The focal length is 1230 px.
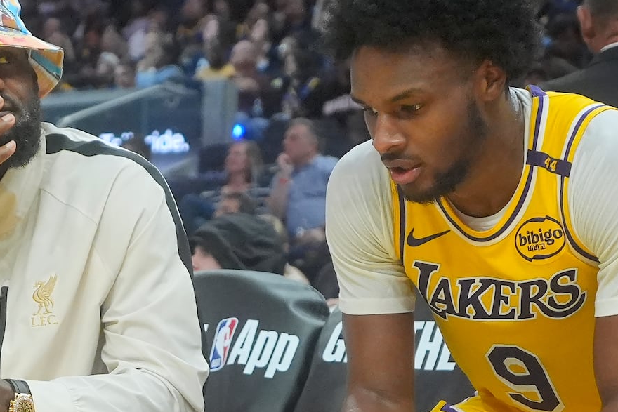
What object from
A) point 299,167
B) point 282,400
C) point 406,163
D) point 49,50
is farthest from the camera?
point 299,167

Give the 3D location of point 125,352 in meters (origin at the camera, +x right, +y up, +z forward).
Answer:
(-0.32, -0.26, 2.15)

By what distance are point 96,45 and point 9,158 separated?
6.36 metres

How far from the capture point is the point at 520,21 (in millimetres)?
1945

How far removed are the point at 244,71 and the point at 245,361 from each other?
4.69 metres

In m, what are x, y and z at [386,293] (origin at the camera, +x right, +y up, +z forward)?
(0.13, -0.14, 2.05)

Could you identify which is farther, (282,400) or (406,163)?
(282,400)

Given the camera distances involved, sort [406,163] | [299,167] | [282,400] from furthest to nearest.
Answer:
[299,167], [282,400], [406,163]

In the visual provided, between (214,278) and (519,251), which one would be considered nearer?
(519,251)

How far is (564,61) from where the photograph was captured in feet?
18.2

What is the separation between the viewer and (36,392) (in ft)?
6.53

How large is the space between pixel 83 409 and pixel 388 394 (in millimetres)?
504

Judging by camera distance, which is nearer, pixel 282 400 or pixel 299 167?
pixel 282 400

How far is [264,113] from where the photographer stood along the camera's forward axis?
6925mm

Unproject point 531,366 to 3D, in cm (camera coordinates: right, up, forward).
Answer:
(36, -26, 201)

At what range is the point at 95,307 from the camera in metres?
2.21

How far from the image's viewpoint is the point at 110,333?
7.19 feet

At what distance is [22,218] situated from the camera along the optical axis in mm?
2280

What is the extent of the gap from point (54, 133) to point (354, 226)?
707 mm

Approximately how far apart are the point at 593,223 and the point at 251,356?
3.84 feet

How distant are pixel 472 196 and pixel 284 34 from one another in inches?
229

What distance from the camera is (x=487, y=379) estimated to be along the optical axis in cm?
210

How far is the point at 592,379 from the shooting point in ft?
6.58
